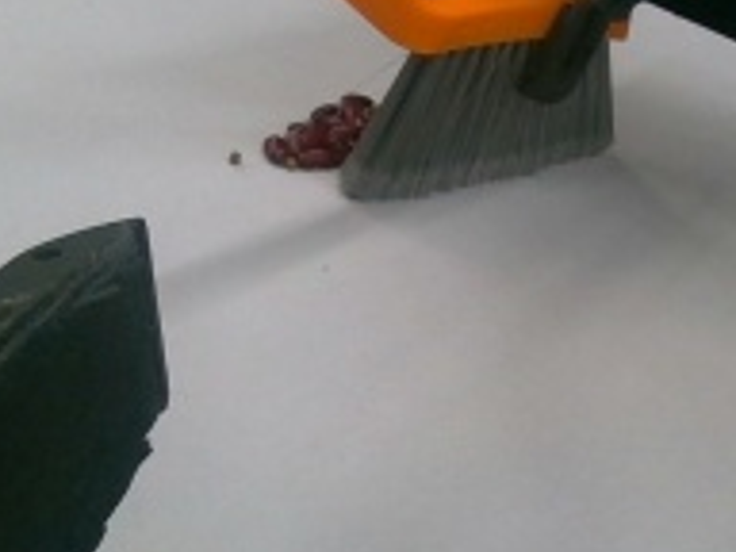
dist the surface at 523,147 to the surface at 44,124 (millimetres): 185
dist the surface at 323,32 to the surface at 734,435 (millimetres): 289
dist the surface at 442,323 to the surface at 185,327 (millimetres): 79
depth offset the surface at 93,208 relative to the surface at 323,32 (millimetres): -149
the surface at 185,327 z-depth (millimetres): 249
